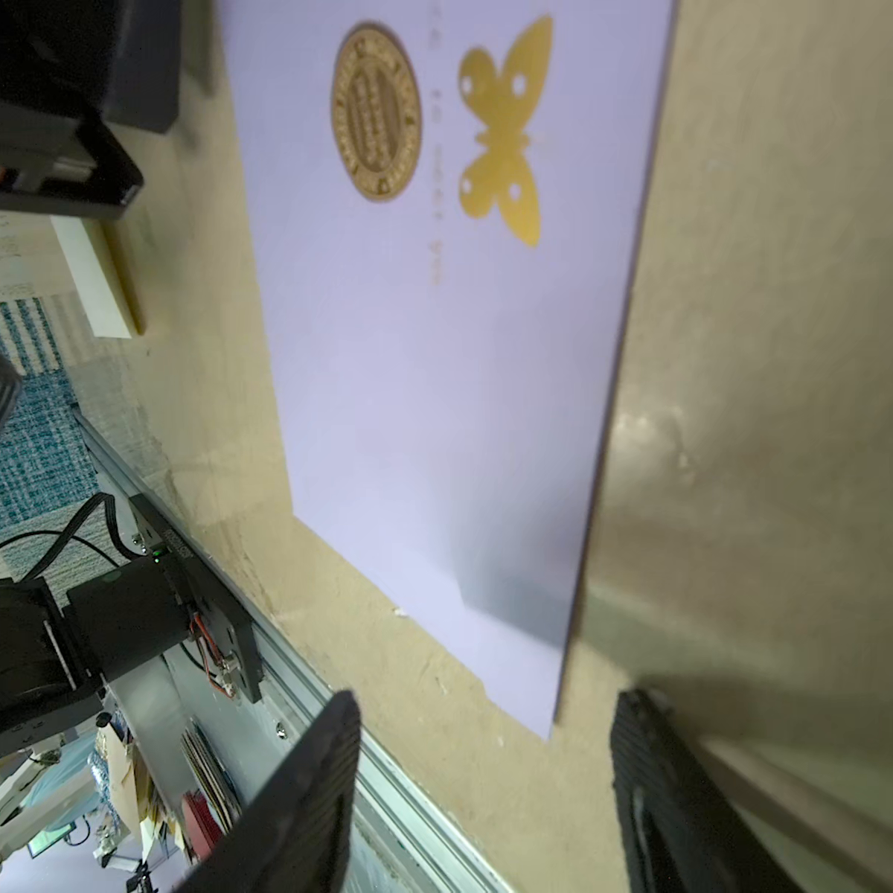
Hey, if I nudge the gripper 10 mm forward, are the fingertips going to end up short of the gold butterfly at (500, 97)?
Yes.
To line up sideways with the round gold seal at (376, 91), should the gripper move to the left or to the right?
left
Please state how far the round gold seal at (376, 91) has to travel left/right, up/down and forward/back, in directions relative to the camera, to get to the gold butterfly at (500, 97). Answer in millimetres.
right by 21 / down by 11 / back by 16
